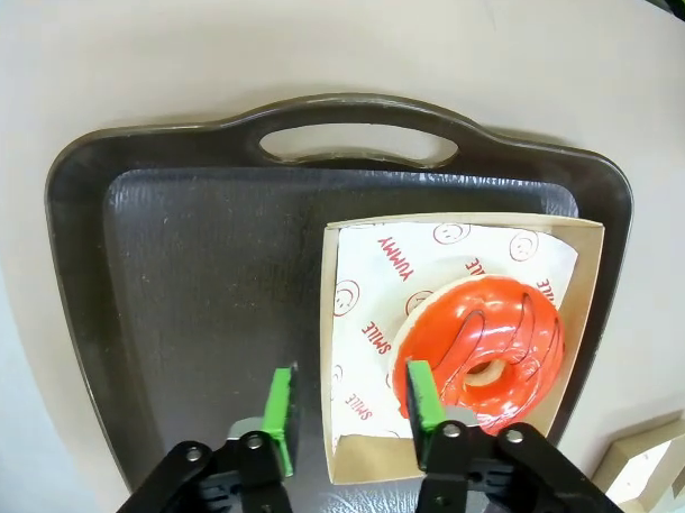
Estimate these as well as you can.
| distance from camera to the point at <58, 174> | 153 mm |
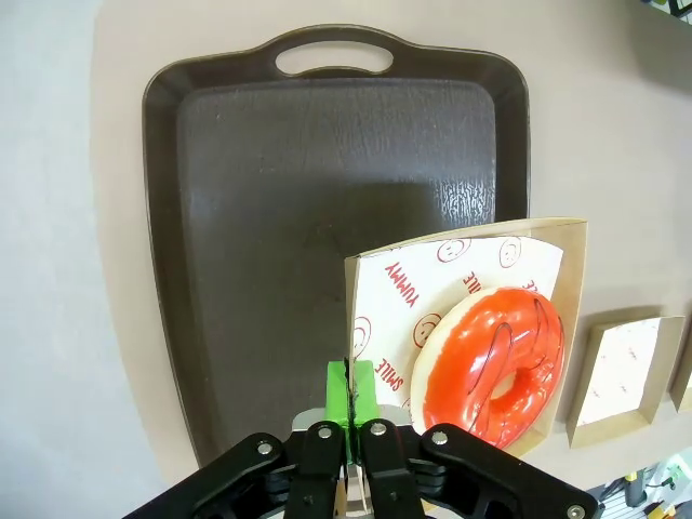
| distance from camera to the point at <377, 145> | 286 mm |
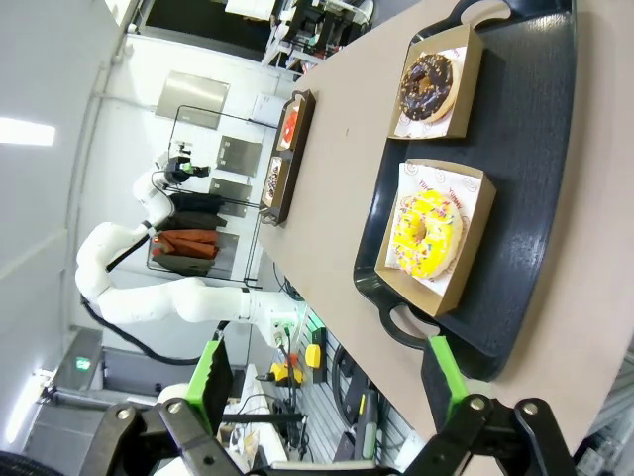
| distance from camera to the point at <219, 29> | 3947 mm |
